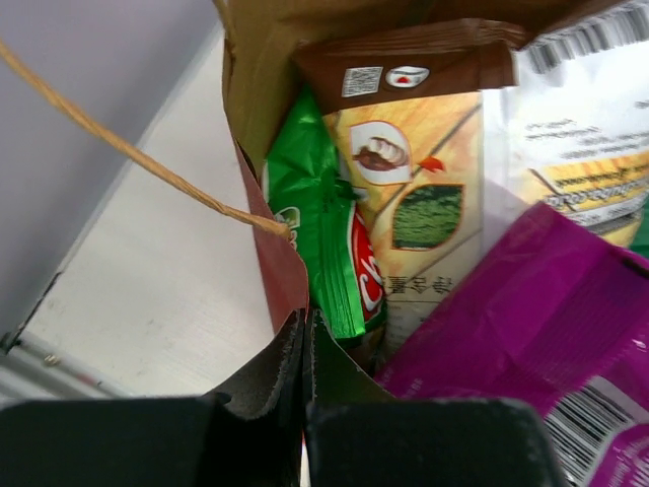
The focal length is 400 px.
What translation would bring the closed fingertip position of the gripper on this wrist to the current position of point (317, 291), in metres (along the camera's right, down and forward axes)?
(0.003, -0.007, 0.006)

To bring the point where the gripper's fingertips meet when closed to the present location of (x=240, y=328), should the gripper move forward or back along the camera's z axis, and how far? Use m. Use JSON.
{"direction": "forward", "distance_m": 0.220}

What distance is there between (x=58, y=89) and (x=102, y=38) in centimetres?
5.4

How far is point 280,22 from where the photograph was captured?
16.3 centimetres

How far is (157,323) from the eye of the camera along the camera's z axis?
1.192ft

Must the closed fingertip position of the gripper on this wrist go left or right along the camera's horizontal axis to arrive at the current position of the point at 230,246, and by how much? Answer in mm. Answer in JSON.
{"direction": "left", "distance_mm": 87}

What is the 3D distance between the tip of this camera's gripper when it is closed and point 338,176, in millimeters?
62

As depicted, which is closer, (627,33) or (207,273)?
(627,33)

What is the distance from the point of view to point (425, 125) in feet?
0.48

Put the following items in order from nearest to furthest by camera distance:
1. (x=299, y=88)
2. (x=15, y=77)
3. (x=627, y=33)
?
(x=627, y=33)
(x=299, y=88)
(x=15, y=77)

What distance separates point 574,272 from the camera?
0.401 ft

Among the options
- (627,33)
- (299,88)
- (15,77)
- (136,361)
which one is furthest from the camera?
(136,361)

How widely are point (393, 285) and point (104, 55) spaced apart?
0.31 m

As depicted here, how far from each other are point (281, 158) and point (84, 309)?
0.950 ft

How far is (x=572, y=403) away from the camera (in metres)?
0.11

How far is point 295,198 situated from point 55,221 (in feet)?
1.00

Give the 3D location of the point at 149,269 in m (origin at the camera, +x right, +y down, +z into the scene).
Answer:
(-0.169, 0.021, 0.366)

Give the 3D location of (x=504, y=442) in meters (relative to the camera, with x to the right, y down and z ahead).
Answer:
(0.014, 0.016, 0.031)

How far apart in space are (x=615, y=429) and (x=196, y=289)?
0.33 metres

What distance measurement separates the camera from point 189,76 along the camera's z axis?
15.23 inches

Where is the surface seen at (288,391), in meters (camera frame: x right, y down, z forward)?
(-0.008, 0.028, 0.076)

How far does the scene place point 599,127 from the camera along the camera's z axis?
137 millimetres

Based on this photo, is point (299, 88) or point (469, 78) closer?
point (469, 78)

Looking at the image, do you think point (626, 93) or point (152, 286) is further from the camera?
point (152, 286)

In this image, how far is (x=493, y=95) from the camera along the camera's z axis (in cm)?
13.9

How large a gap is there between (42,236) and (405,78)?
0.36 m

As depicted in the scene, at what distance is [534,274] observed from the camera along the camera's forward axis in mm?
127
